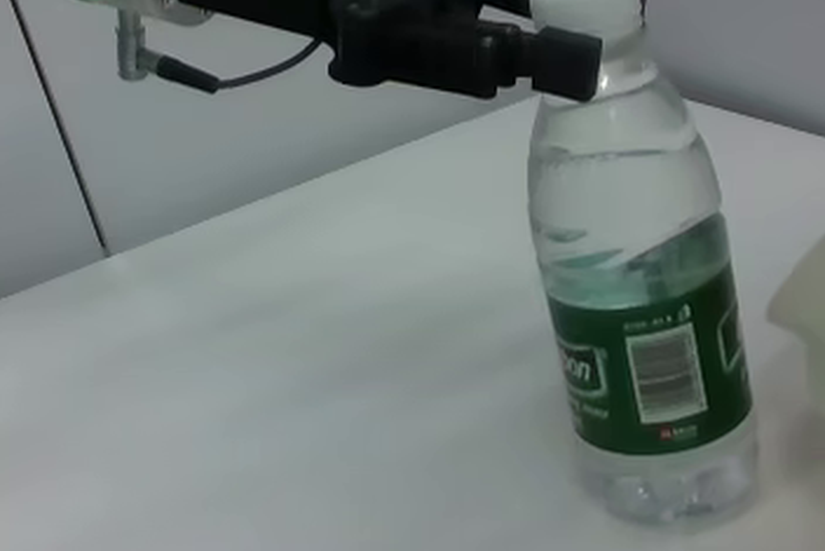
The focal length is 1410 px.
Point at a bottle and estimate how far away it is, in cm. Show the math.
Pixel: (643, 303)
Edges: (538, 260), (725, 226)
Size in the image = √((725 - 538)² + (260 - 226)²) = 190 px
Physical size ≈ 5.8 cm
Distance from the camera = focal length × physical size / size in the image = 1410 × 5.8 / 190 = 43.0 cm
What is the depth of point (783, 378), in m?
0.540
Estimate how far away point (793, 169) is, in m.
0.722
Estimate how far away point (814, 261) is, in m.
0.489
